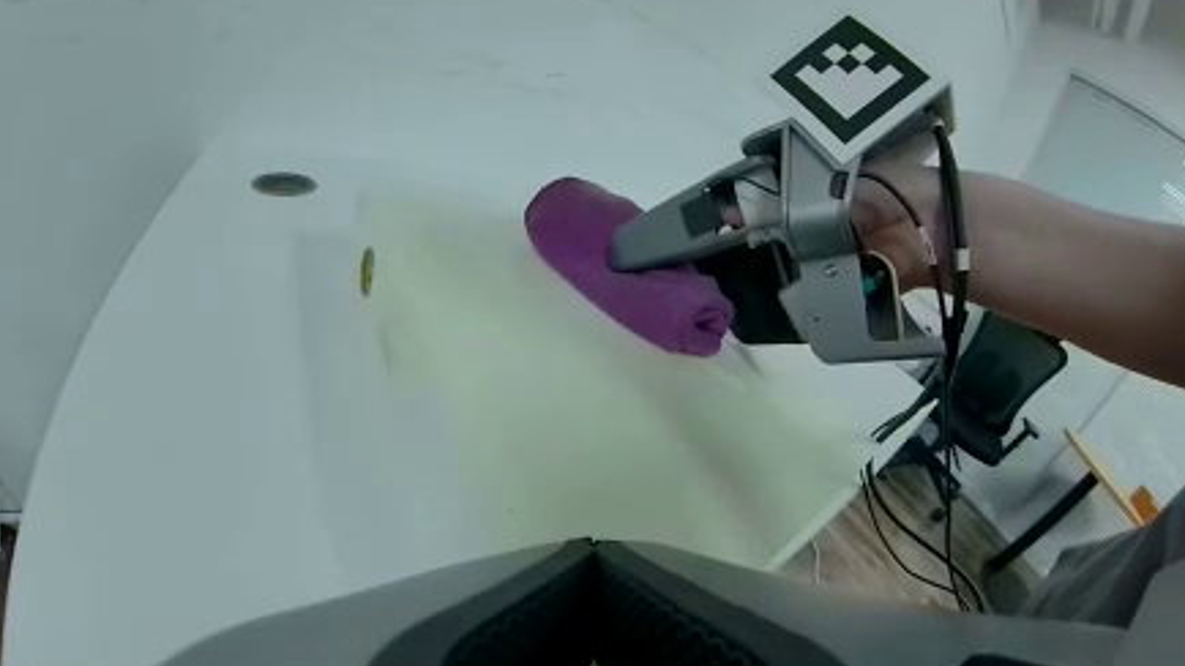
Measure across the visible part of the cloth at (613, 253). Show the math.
Real size ~ 15.1 cm
Endpoints: (542, 188), (717, 348)
Size in the image = sqrt((717 - 542)**2 + (348 - 188)**2) = 237 px
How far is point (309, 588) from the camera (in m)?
0.130
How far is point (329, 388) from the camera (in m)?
0.208
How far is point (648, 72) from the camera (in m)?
0.612
